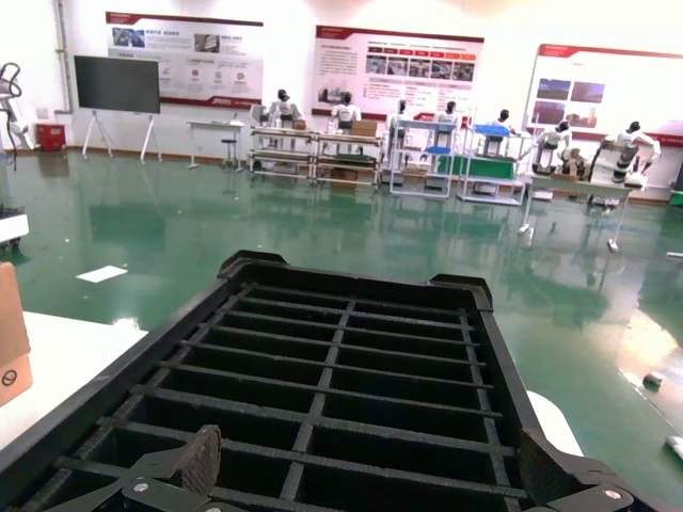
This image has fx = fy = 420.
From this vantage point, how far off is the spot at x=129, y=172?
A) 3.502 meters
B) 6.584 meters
B)

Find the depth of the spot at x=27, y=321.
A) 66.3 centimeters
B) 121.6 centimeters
A)

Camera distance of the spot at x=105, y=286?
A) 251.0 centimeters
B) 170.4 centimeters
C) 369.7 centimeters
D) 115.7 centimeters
A)

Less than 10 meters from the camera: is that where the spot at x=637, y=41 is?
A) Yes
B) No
A)

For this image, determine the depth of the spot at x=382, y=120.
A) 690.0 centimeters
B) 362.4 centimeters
A)

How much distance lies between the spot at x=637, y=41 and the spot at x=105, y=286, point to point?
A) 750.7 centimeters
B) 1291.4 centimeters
A)

